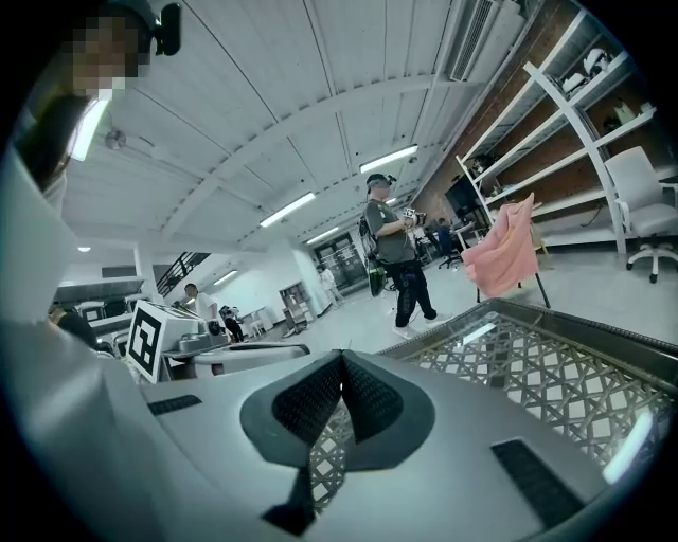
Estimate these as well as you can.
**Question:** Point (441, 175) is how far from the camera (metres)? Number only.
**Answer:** 3.766

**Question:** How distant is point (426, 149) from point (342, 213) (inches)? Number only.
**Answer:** 123.0

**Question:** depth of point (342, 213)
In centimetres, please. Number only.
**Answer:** 519.4

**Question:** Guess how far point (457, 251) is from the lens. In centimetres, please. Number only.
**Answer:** 413.4

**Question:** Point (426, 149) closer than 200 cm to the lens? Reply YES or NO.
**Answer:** NO.

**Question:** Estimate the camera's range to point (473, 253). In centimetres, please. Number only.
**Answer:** 136.8

